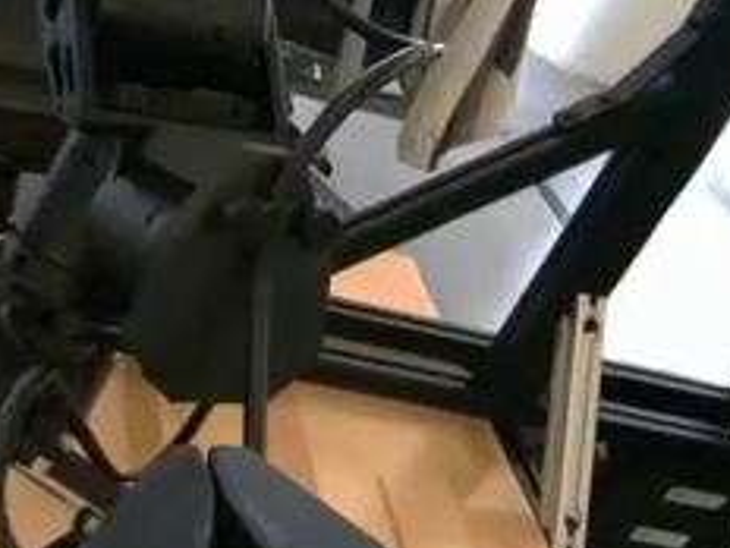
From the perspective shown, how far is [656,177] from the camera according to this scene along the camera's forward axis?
0.615 metres

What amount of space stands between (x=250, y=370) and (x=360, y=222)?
0.297m

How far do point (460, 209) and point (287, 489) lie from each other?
513 millimetres

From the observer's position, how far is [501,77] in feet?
7.447

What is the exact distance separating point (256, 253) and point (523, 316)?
1.282 ft

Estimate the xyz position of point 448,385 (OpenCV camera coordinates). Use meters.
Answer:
(0.049, 0.072, 0.680)

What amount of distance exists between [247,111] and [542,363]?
372 mm

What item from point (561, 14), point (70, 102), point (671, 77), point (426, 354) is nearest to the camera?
point (70, 102)

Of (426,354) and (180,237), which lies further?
(426,354)

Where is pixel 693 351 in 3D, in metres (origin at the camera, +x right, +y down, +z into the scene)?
(0.806, 0.200, 2.835)

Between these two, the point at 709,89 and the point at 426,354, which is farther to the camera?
the point at 426,354

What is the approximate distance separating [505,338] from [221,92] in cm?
36.8

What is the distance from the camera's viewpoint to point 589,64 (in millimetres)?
4264

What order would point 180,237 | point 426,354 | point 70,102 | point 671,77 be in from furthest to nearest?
point 426,354 > point 671,77 > point 70,102 > point 180,237

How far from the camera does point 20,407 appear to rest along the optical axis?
0.299 m

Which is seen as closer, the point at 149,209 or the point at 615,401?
the point at 149,209

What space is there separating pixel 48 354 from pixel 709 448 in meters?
0.544

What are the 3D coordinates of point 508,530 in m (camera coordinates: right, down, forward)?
(0.078, 0.147, 0.609)

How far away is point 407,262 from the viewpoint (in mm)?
816

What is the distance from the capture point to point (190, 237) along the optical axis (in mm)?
281

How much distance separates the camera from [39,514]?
456 mm

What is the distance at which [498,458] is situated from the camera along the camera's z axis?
0.665 metres

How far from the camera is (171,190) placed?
291mm
